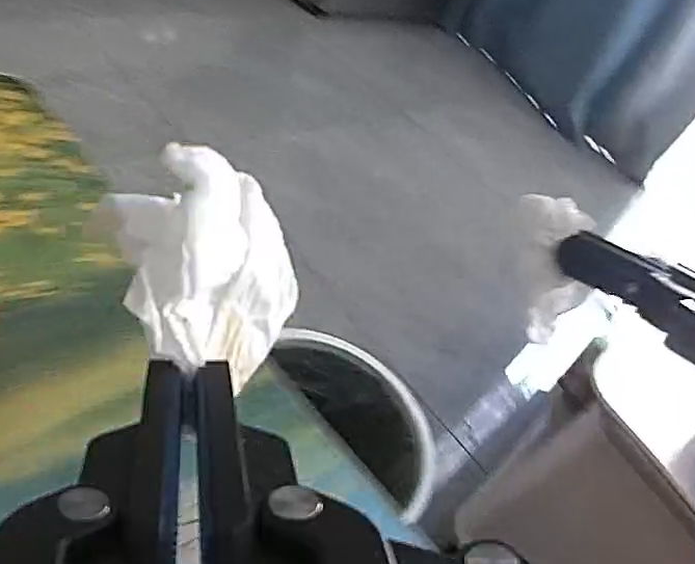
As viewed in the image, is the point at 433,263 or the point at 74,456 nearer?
the point at 74,456

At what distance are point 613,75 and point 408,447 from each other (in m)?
2.172

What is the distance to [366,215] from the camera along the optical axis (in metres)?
1.413

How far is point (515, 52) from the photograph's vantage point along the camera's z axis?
257.1cm

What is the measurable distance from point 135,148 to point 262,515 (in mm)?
1243

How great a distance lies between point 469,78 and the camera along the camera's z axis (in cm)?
242.3

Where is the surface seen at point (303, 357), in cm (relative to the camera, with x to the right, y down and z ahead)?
(-4.6, 8.2, 69.0)

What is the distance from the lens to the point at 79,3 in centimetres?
155.2

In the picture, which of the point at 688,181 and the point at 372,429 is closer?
the point at 372,429

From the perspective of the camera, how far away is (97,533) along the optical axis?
73mm

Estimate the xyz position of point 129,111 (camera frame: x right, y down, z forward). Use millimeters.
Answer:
(-467, -370, 1291)

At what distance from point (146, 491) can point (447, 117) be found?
2.043m

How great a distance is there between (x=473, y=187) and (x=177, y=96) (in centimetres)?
84.0

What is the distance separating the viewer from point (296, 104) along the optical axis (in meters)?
1.632

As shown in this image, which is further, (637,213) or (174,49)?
(637,213)

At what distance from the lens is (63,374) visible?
0.297m

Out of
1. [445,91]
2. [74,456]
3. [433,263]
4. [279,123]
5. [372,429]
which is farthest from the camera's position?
[445,91]

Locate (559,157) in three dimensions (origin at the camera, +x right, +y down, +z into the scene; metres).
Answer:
(0.800, -0.431, 2.246)

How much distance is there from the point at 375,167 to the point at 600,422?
3.547 feet

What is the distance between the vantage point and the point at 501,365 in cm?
127.2

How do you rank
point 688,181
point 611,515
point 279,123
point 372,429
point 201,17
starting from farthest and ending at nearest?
point 688,181
point 201,17
point 279,123
point 372,429
point 611,515

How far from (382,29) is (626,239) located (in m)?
1.228

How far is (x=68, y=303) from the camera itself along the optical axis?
1.074 feet
